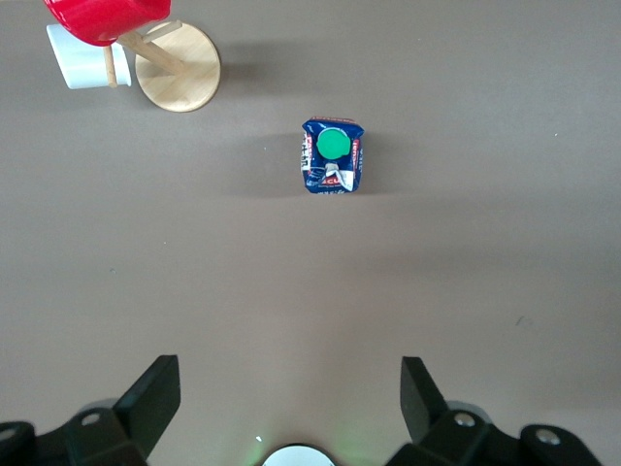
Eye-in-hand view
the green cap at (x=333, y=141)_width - 3.5 cm
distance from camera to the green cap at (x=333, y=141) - 39.9 cm
